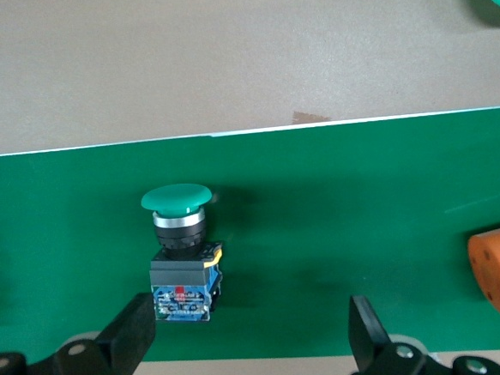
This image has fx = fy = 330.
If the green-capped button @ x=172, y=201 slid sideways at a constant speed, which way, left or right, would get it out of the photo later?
right
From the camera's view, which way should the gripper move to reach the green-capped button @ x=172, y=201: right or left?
left
